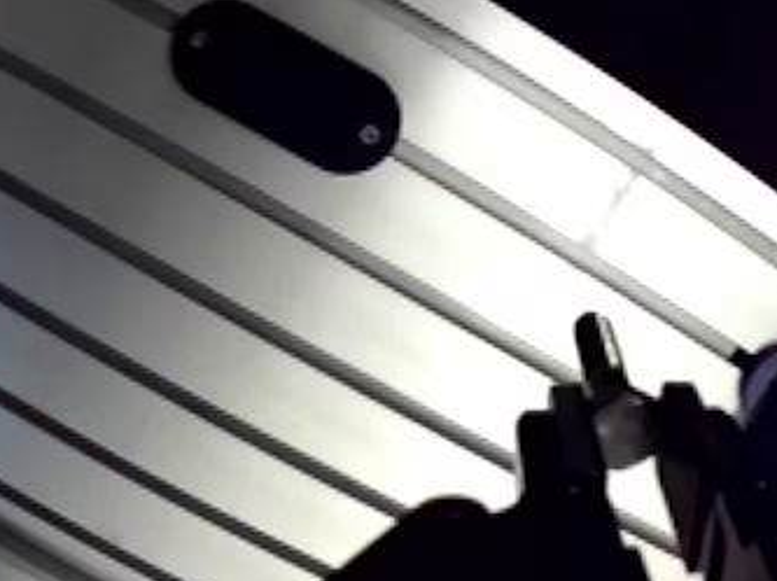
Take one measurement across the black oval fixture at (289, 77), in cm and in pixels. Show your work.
Real size ≈ 4.3 cm
Opposite edges: (259, 132), (310, 40)
Apparent size = sqrt((310 - 259)^2 + (132 - 40)^2) = 105 px
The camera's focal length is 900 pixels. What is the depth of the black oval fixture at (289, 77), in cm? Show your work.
Depth = focal length * real size / apparent size = 900 * 4.3 / 105 = 36.9 cm
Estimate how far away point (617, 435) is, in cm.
17.0
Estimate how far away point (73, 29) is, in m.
0.345
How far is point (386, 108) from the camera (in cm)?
35.8
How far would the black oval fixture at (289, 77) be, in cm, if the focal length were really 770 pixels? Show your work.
Depth = focal length * real size / apparent size = 770 * 4.3 / 105 = 31.5 cm
